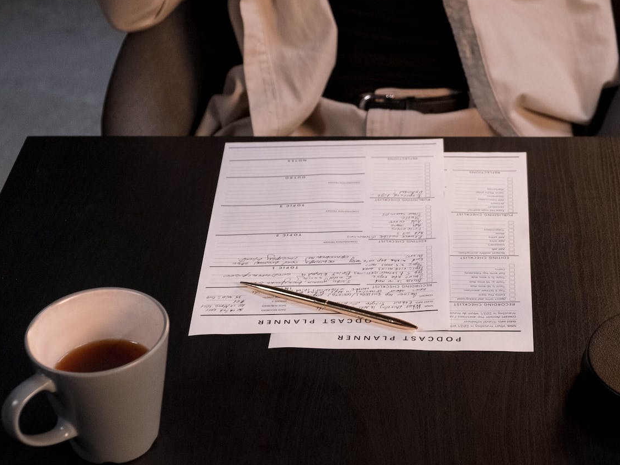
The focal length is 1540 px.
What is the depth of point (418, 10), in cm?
178.9
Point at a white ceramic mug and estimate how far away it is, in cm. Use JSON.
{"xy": [99, 394], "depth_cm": 105.5}
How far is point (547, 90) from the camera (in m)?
1.728
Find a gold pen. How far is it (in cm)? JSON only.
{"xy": [331, 306], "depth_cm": 122.8}
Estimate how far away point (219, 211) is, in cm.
133.9
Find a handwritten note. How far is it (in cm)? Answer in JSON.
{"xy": [326, 235], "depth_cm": 131.3}
